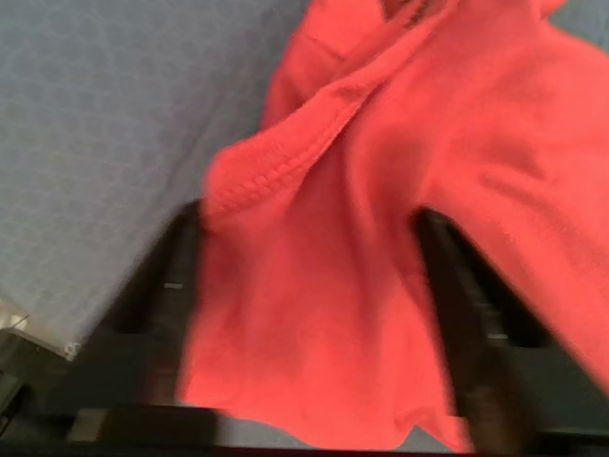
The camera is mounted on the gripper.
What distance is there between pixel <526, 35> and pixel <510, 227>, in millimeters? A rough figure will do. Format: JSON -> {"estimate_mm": 58}
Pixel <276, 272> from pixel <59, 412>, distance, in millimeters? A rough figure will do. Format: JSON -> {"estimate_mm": 78}
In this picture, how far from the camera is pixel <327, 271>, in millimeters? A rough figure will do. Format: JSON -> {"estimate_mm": 134}
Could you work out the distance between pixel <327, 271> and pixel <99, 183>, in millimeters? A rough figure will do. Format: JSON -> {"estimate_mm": 83}
